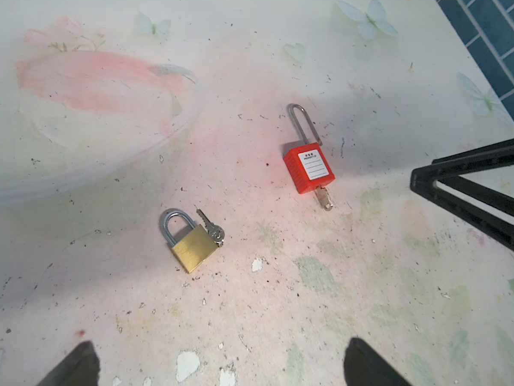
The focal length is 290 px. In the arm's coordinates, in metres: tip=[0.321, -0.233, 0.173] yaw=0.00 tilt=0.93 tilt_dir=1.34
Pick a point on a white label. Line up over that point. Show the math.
White label: at (311, 157)
Going straight down, the gripper lands at: (155, 340)
Error right in the image ≈ 0.152 m
Error up in the image ≈ 0.167 m
Image right, in the arm's axes = (cos(yaw), sin(yaw)) = (cos(0.00), sin(0.00)) = (1.000, 0.000)
Image up, in the arm's axes = (-sin(yaw), cos(yaw)) = (0.000, 1.000)
Move = error right · image right + error up · image up = 0.152 · (1.000, 0.000) + 0.167 · (0.000, 1.000) = (0.152, 0.167) m
New position = tip + move = (0.321, -0.233) + (0.152, 0.167) = (0.473, -0.066) m
Length of the move = √(0.152² + 0.167²) = 0.226 m
Lined up before the move (within 0.02 m)? 0.226 ≥ 0.02, so no
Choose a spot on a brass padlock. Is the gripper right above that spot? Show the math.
Brass padlock: at (196, 247)
Going straight down, the gripper lands at: (155, 340)
Error right in the image ≈ 0.029 m
Error up in the image ≈ 0.070 m
Image right, in the arm's axes = (cos(yaw), sin(yaw)) = (cos(0.00), sin(0.00)) = (1.000, 0.000)
Image up, in the arm's axes = (-sin(yaw), cos(yaw)) = (0.000, 1.000)
Move = error right · image right + error up · image up = 0.029 · (1.000, 0.000) + 0.070 · (0.000, 1.000) = (0.029, 0.070) m
New position = tip + move = (0.321, -0.233) + (0.029, 0.070) = (0.350, -0.163) m
Length of the move = √(0.029² + 0.070²) = 0.076 m
Lined up (within 0.02 m)? 0.076 ≥ 0.02, so no
